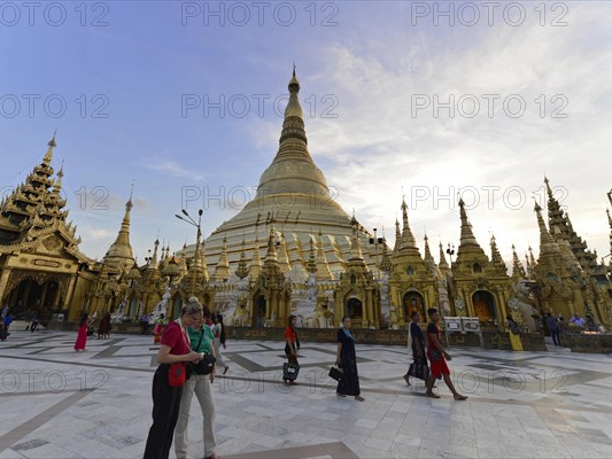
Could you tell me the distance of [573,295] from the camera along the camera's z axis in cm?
2081

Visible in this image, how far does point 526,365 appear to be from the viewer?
9615mm

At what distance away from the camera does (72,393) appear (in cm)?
557

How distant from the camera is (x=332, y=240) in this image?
1377 inches

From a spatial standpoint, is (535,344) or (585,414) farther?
(535,344)

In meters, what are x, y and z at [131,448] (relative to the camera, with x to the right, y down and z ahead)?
(-2.05, 2.57, 3.46)

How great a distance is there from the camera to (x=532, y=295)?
2328 centimetres

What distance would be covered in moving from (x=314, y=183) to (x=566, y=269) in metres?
31.5

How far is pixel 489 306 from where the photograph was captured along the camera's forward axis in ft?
68.3

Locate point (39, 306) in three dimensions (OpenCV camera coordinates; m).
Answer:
(-25.79, 7.52, 28.17)

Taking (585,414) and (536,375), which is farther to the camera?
(536,375)

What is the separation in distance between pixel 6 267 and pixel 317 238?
2848 cm

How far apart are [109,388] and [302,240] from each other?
96.2ft

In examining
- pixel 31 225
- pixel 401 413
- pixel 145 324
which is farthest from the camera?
pixel 31 225

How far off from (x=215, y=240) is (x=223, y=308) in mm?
15992

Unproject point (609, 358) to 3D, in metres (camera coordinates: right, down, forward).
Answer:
(10.99, 4.70, 11.44)

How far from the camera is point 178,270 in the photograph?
29588 mm

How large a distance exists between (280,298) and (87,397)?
1686 centimetres

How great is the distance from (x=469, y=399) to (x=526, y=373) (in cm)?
394

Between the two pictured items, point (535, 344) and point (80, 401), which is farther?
point (535, 344)

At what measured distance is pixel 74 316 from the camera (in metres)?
28.8

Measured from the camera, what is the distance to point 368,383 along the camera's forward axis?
22.7ft

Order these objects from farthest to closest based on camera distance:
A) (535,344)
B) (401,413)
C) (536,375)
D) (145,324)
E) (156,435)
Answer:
(145,324), (535,344), (536,375), (401,413), (156,435)
